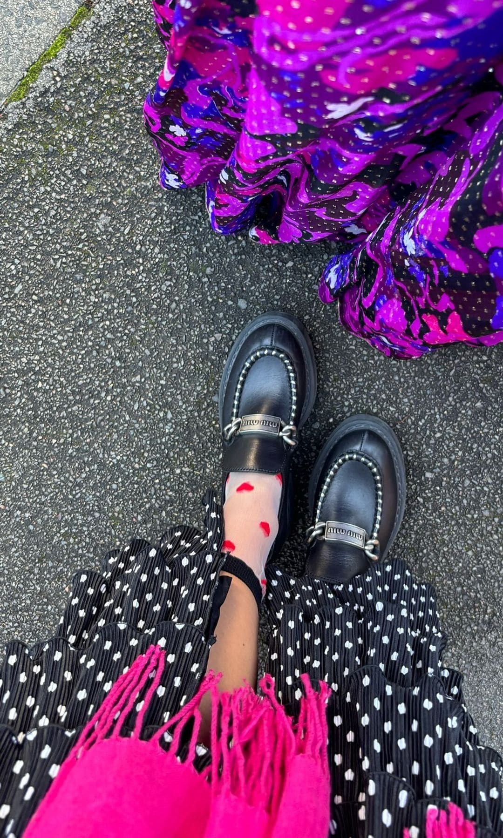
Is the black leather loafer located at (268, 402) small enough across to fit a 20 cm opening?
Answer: Yes.
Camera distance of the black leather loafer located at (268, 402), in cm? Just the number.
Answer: 66.5
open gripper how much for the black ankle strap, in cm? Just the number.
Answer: 1.3
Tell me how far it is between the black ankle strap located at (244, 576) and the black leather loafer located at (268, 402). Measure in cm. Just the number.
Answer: 19.6
